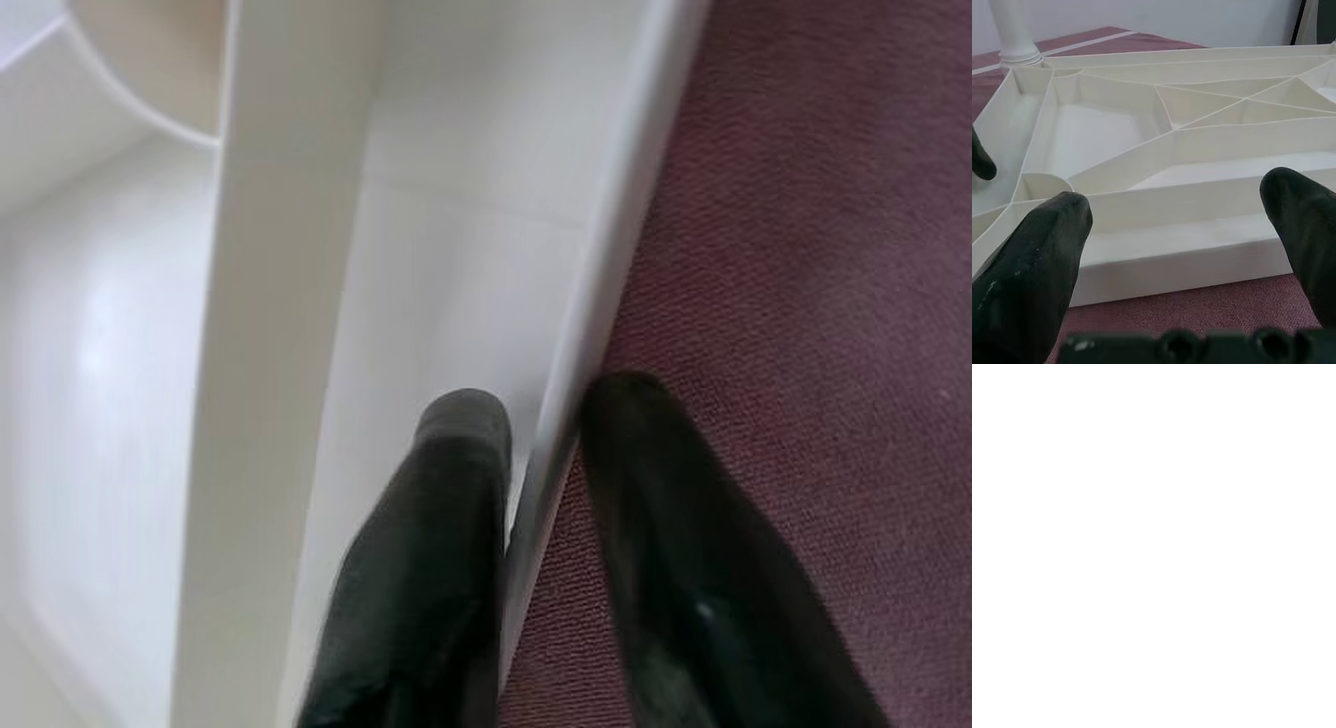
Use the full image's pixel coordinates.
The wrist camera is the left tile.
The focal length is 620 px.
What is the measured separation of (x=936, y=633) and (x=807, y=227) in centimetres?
6.6

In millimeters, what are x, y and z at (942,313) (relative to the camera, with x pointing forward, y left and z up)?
(86, -63, 7)

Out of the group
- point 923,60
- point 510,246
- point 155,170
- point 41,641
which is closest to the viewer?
point 923,60

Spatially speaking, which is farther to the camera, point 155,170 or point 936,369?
point 155,170

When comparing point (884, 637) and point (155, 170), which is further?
point (155, 170)

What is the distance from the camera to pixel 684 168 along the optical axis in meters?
0.10

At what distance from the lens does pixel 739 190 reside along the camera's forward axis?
9.4 cm

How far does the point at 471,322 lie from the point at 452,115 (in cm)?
4.4

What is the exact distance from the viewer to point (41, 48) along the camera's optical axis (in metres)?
0.12

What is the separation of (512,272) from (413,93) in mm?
47

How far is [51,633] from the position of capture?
9.63 inches

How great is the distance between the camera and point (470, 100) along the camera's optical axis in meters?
0.13

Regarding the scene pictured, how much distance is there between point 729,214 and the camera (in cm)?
9.5

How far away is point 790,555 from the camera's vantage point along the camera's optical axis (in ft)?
0.22

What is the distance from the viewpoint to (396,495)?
0.231 feet

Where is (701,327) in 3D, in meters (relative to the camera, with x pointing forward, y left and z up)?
(0.100, -0.034, 0.005)

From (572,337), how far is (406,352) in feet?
0.16
